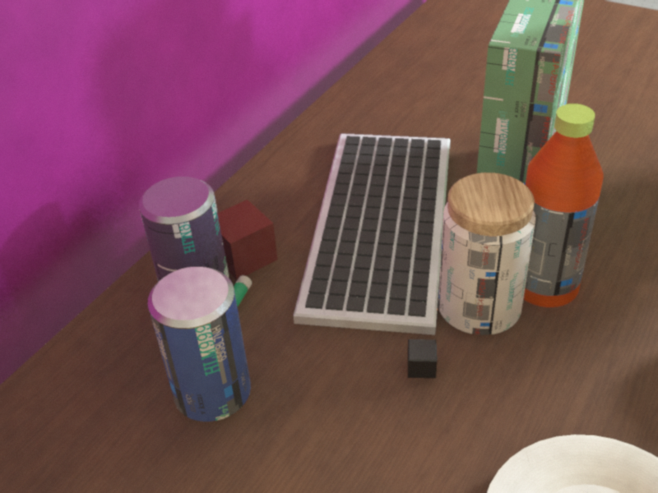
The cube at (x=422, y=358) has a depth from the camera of 68.6 cm.
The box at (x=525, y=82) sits 70.0 cm from the camera.
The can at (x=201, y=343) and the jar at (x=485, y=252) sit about 24.0 cm from each other.
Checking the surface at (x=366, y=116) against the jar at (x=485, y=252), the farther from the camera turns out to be the surface at (x=366, y=116).
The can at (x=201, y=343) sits 61.0 cm from the camera.
